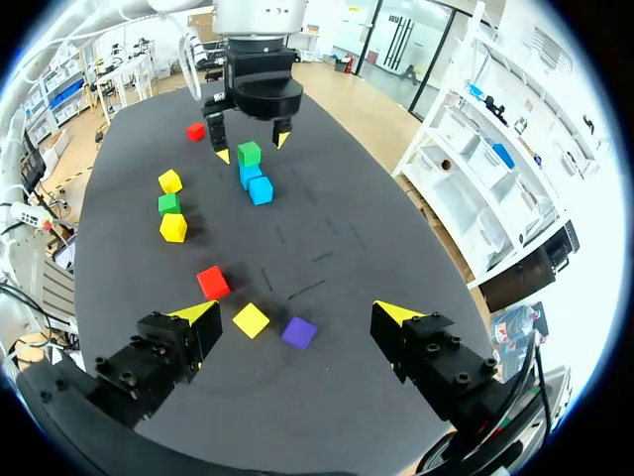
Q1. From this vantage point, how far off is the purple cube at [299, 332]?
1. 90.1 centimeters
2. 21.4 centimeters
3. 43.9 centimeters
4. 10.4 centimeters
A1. 2.

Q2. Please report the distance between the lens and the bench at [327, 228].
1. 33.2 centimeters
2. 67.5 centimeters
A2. 1.

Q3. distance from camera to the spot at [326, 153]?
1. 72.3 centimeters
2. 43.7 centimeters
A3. 2.

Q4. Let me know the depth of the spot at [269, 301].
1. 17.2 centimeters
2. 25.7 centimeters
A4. 2.

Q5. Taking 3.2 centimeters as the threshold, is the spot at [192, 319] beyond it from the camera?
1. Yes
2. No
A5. 1.

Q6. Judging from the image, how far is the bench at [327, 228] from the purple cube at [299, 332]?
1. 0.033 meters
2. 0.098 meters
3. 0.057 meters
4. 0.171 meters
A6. 4.

